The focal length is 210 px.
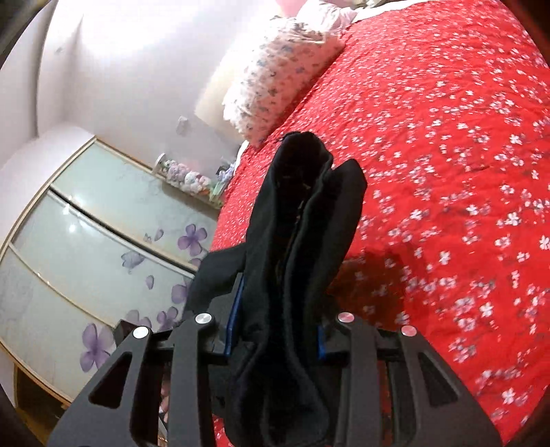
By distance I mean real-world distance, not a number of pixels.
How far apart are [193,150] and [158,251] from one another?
1.069 m

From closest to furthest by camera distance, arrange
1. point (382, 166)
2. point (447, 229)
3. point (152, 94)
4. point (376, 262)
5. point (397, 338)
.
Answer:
point (397, 338), point (447, 229), point (376, 262), point (382, 166), point (152, 94)

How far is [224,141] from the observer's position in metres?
1.892

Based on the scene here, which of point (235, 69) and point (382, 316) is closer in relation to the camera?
point (382, 316)

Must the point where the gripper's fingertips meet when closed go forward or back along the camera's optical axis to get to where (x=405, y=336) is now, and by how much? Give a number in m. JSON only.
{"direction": "back", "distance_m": 0.070}

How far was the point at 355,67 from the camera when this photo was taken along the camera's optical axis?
1.537ft

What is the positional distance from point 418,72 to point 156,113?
2205mm

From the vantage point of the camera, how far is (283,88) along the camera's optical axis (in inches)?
32.28

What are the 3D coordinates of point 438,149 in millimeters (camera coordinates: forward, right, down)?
(165, 173, -79)

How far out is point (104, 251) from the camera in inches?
55.96

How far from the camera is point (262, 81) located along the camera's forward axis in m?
0.817

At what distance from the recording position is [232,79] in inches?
53.34

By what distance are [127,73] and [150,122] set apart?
0.637 metres

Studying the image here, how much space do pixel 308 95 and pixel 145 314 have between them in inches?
73.92

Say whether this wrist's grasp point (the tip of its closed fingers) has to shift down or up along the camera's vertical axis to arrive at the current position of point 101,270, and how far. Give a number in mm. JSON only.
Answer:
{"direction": "down", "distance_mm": 355}

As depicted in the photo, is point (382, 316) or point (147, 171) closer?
point (382, 316)

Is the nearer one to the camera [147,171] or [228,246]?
[228,246]

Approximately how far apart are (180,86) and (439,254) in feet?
6.865

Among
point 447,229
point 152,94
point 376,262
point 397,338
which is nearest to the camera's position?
point 397,338

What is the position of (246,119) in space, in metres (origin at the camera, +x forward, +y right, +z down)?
(0.982, -0.148, -0.533)

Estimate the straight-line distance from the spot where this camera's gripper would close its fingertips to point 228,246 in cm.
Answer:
63.4

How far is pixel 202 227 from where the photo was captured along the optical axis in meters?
2.204

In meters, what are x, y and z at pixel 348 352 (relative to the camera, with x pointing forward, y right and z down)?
(0.060, 0.025, 0.044)

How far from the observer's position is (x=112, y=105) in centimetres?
153.6

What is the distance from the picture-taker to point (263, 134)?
102.1 cm

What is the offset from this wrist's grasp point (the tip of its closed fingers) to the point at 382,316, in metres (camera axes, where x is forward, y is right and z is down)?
(0.023, 0.090, 0.042)

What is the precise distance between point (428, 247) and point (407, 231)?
0.096 ft
